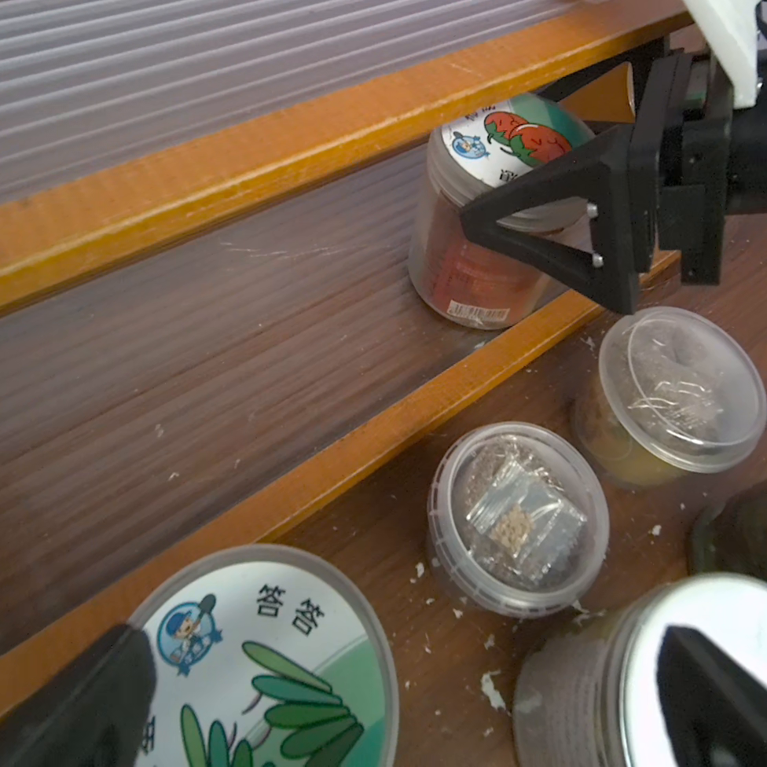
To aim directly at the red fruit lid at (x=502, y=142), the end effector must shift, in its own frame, up.
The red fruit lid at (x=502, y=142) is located 0.202 m from the end effector's fingertips.
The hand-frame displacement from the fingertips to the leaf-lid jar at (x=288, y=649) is 0.030 m left, 0.057 m down and 0.033 m forward.
